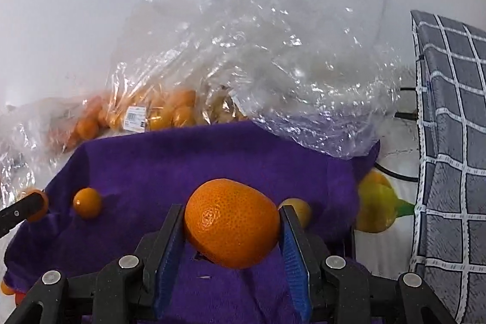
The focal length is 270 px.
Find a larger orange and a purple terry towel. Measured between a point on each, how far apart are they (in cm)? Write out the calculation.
Larger orange: pixel (230, 221), depth ≈ 10.0 cm
Purple terry towel: pixel (227, 320), depth ≈ 14.8 cm
Gap across the image ≈ 8.7 cm
Depth gap = 14.8 − 10.0 = 4.8 cm
Total distance = √(gap across the image² + depth gap²) = √(8.7² + 4.8²) = 9.9 cm
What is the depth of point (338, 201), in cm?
17.0
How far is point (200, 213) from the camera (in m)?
0.10
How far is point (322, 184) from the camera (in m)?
0.21
